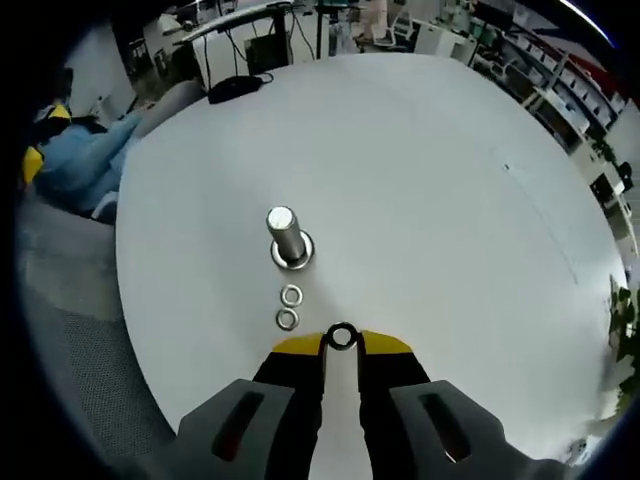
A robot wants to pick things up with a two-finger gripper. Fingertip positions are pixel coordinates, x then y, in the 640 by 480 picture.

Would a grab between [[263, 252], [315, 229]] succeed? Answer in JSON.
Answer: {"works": true}

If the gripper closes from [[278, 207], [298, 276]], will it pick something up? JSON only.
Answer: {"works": true}

